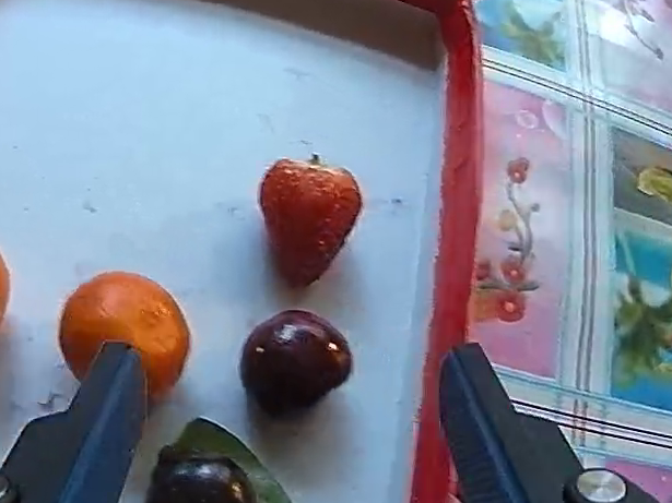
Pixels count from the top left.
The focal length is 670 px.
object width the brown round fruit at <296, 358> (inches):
1.1
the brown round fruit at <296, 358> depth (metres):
0.167
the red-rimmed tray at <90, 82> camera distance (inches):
9.0
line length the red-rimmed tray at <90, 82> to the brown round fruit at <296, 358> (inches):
4.9
